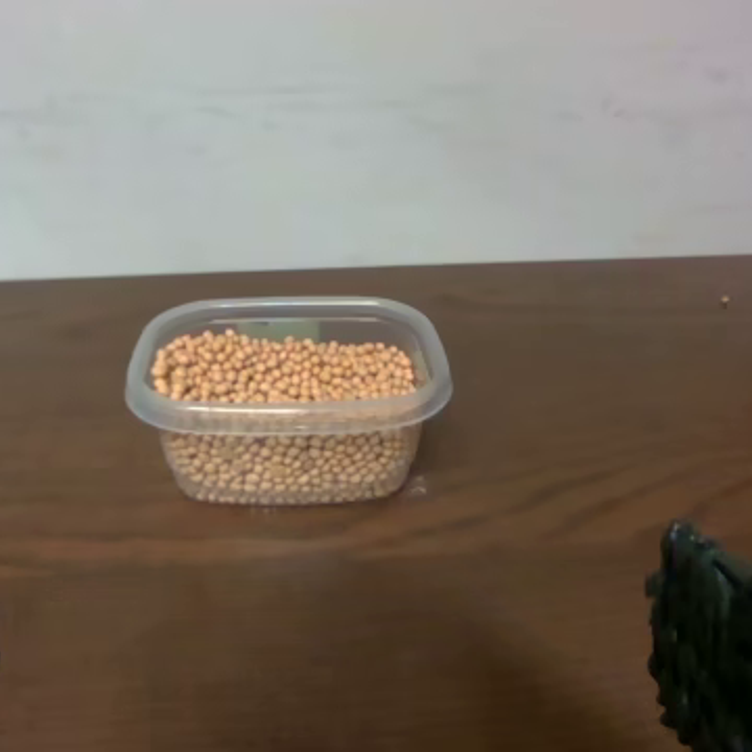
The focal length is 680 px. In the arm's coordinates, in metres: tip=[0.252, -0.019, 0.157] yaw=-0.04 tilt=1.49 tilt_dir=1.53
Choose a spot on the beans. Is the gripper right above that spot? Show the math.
Beans: pixel (283, 366)
Going straight down, the gripper lands: below the image
Offset right in the image ≈ -0.013 m
Offset up in the image ≈ 0.263 m
Image right, in the arm's axes = (cos(yaw), sin(yaw)) = (cos(-0.04), sin(-0.04)) = (0.999, -0.040)
Image up, in the arm's axes = (-sin(yaw), cos(yaw)) = (0.040, 0.999)
Move = offset right × image right + offset up × image up = -0.013 × (0.999, -0.040) + 0.263 × (0.040, 0.999) = (-0.002, 0.263) m
Target = tip + move = (0.252, -0.019) + (-0.002, 0.263) = (0.250, 0.244) m
Distance to move = √((-0.002)² + 0.263²) = 0.263 m
Lined up (within 0.02 m)? 0.263 ≥ 0.02, so no
